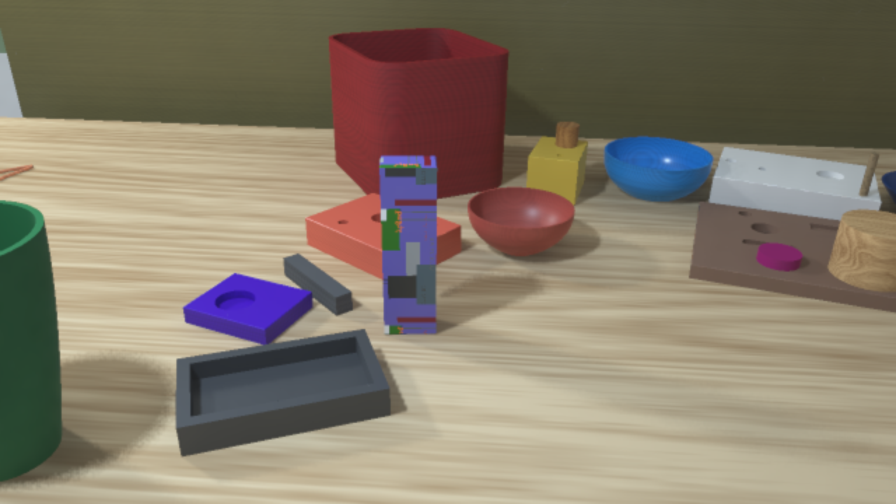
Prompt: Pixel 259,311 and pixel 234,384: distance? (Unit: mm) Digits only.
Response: 72

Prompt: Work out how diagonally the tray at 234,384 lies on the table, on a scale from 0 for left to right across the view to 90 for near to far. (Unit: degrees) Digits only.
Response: 18

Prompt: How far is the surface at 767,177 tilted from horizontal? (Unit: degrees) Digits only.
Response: 2

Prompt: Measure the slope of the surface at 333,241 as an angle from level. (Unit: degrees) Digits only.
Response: 90

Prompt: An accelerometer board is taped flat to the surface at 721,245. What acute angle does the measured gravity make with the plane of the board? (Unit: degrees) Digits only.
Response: 90

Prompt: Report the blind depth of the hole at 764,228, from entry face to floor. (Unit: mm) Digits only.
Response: 8

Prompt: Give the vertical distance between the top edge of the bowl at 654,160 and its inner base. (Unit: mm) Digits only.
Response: 36

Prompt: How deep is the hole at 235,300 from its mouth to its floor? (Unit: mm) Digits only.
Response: 6

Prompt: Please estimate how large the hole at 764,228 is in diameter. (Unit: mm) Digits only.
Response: 23

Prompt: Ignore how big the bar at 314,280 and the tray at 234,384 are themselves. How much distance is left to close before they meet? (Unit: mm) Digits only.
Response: 50

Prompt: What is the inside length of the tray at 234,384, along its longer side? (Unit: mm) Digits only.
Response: 96

